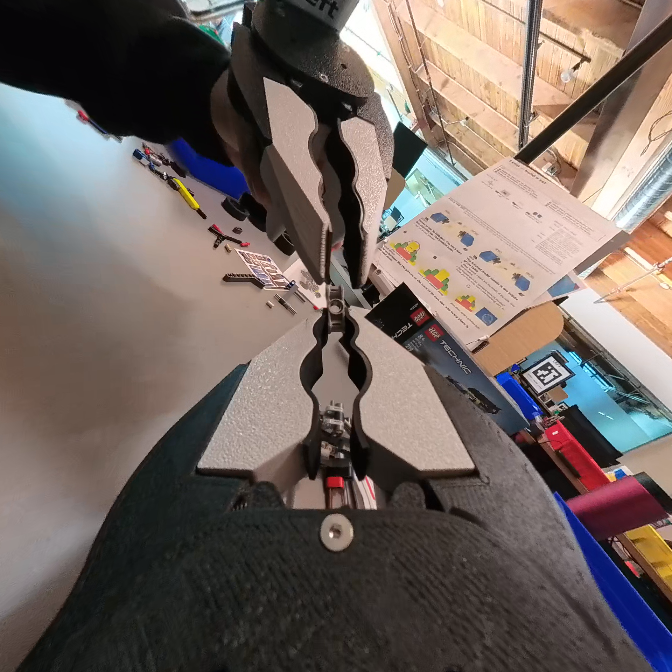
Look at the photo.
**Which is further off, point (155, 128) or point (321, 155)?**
It would be point (155, 128).

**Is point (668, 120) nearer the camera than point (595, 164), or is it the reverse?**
Point (668, 120) is the nearer one.

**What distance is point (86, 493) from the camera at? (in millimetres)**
Estimated at 134 mm.

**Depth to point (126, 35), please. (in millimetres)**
Estimated at 179 mm.

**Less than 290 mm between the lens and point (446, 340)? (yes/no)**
no

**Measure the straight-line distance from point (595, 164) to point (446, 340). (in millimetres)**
Looks like 4007 mm.

